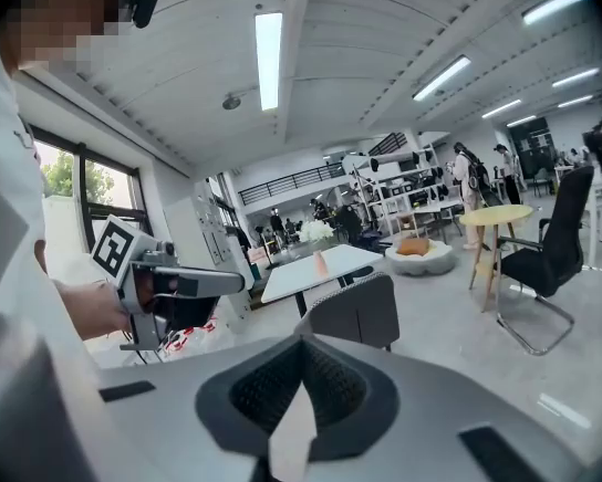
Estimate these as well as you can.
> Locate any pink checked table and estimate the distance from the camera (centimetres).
The camera can't see the pink checked table from here.
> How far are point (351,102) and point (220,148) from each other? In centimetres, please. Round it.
248 centimeters.
